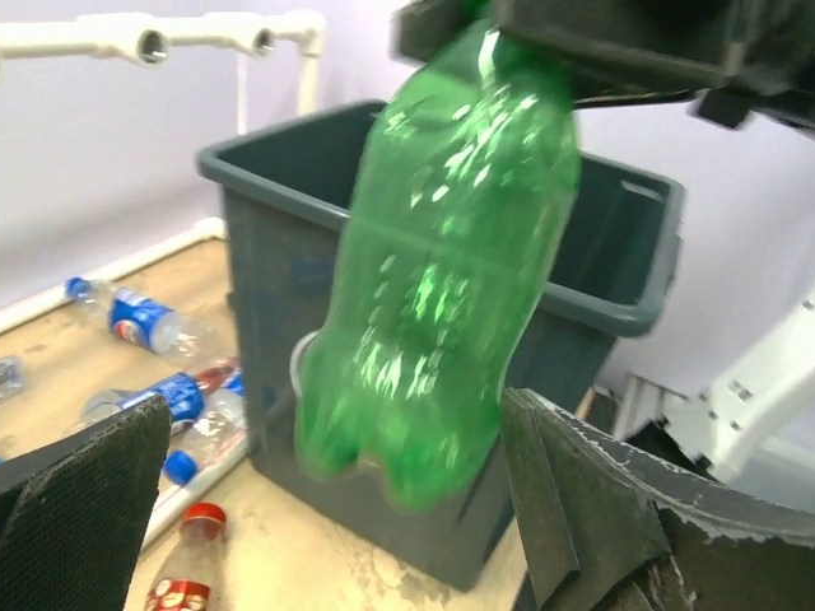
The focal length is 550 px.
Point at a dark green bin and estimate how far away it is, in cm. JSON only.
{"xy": [608, 238], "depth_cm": 50.4}
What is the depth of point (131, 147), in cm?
80.1
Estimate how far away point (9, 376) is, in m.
0.622
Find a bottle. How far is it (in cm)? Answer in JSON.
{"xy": [469, 166], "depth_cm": 14.1}
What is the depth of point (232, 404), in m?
0.567
